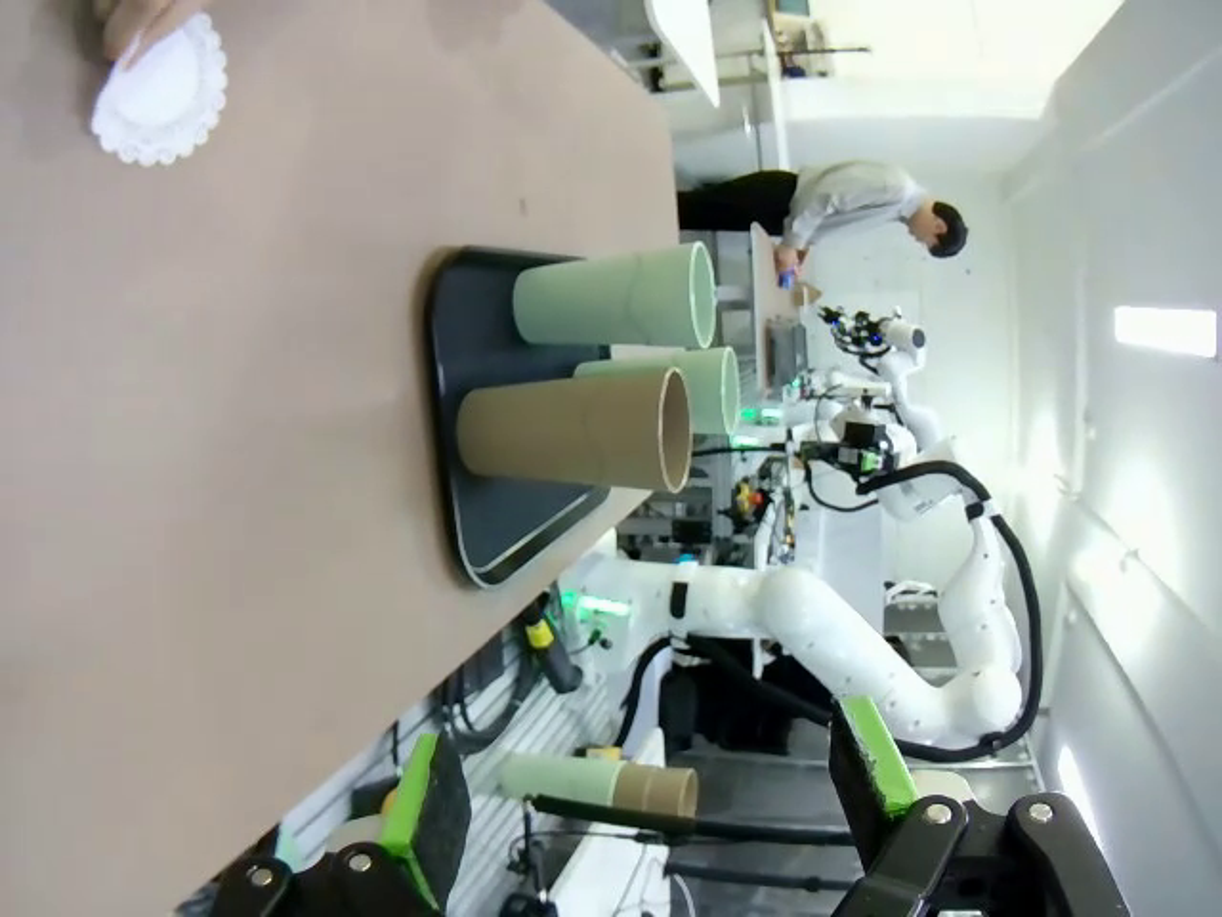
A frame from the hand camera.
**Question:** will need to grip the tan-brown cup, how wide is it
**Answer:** Approximately 7.3 cm

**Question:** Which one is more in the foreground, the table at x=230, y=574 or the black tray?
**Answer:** The table

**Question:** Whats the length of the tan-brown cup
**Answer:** Approximately 17.2 cm

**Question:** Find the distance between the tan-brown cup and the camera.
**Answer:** Approximately 46.2 cm

